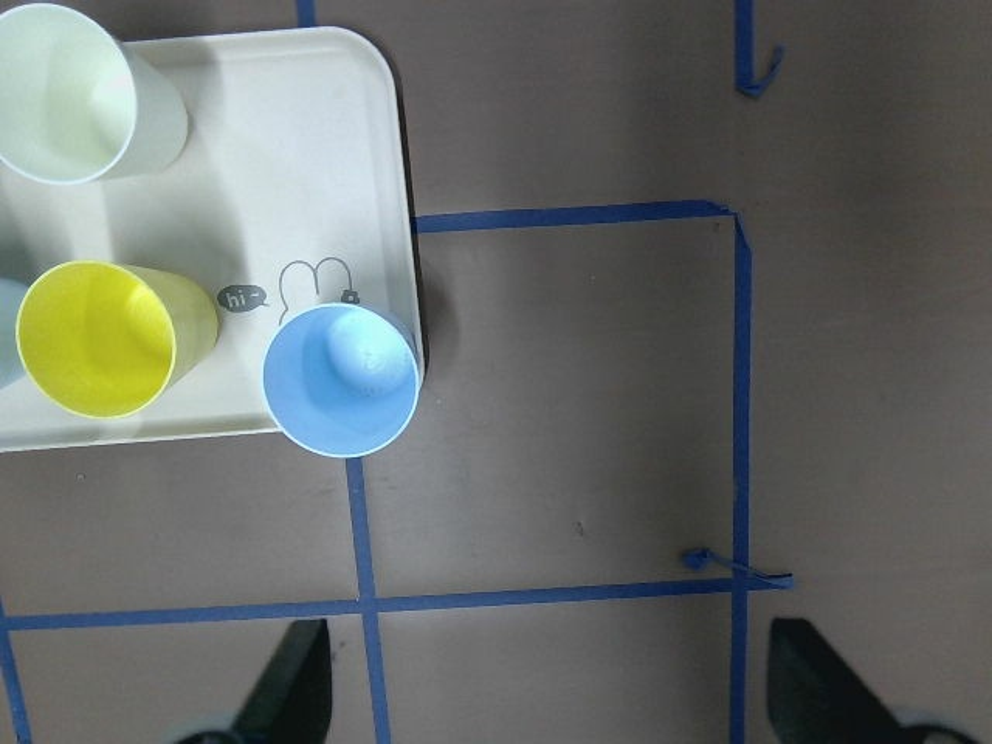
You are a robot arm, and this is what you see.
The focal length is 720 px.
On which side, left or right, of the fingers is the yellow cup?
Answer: left
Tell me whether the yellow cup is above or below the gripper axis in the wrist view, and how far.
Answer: up 5.4 cm
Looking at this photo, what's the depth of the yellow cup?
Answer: roughly 39.8 cm
